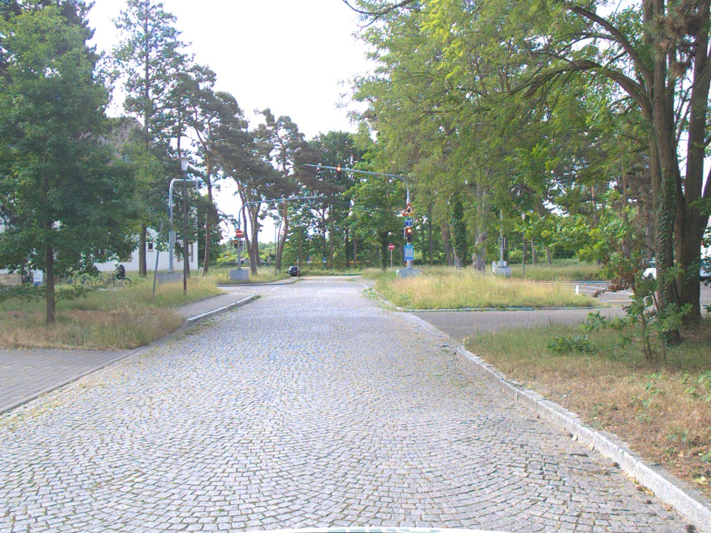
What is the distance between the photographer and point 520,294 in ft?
84.1

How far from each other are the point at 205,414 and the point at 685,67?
231 inches

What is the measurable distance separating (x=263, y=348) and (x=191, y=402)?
17.2 feet

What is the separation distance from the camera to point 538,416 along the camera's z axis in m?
7.62

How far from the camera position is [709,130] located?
13.5 m

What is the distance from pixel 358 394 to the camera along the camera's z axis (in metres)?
8.59

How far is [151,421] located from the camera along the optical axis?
23.3ft

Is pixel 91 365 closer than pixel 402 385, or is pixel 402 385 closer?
pixel 402 385

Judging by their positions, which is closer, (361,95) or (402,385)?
(402,385)

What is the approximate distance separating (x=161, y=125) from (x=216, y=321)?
41.1 m

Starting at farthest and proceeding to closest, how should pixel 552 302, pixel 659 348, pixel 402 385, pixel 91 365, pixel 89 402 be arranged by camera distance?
pixel 552 302, pixel 91 365, pixel 659 348, pixel 402 385, pixel 89 402

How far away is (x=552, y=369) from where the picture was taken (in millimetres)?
9341

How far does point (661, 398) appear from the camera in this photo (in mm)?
6501

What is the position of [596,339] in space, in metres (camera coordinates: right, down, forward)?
(3.75, 1.08, 11.21)

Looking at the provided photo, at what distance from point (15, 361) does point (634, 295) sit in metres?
10.00

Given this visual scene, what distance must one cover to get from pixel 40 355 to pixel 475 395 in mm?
8516

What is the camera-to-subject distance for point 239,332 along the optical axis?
16.6 metres

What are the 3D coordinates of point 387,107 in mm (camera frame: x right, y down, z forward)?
(686, -3276, 15491)

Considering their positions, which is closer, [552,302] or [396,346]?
[396,346]

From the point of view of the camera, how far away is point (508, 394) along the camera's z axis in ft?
29.3

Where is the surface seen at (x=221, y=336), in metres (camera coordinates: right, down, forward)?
(-2.96, 1.48, 15.87)

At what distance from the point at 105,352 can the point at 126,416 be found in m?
6.64

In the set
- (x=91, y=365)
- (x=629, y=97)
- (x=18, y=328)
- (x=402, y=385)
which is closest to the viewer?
(x=402, y=385)
